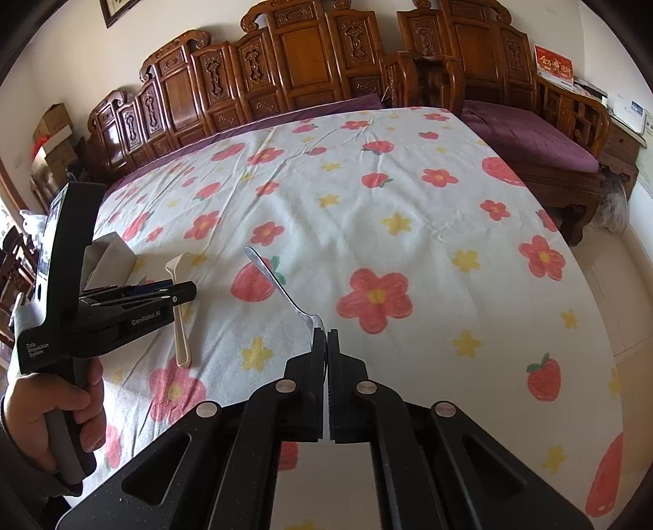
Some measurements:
what depth is the metal spoon at (281, 285) at
Answer in inches. Digits only.
8.2
Let me know the depth of the flowery-clothed table at (408, 228). Answer in inches. Digits only.
8.7
Depth of the spot at (312, 244) from the viewer? Answer in inches. Digits only.
9.2
What is the true 3D distance from the metal spoon at (281, 285) to the flowery-clothed table at (408, 228)? Answer in inches. Digits only.
4.9
depth of the spot at (348, 90)
Answer in inches. Digits only.
35.3
Find the depth of the spot at (341, 88). Answer in inches. Digits only.
35.1
What's the depth to the spot at (471, 143)? Answer in inches. Digits only.
12.4
